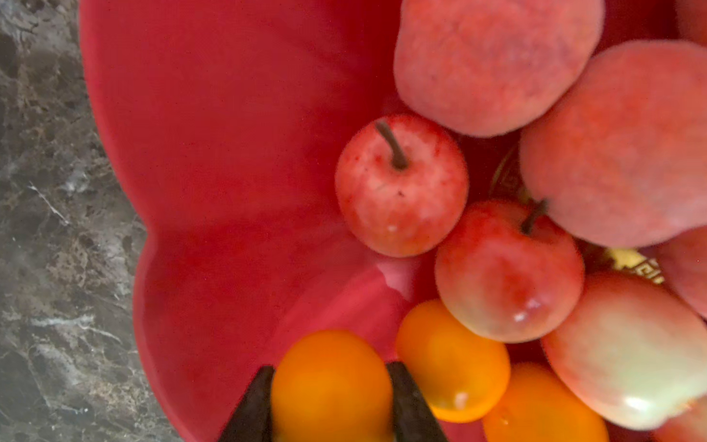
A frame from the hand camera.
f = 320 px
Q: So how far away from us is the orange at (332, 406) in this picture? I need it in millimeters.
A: 75 millimeters
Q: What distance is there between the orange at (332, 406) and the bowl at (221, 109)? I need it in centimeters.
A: 7 centimeters
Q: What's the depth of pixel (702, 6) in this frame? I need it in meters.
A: 0.07 meters
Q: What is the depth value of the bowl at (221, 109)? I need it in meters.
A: 0.08 meters
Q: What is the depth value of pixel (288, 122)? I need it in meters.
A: 0.09 meters
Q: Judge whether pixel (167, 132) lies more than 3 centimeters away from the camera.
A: yep
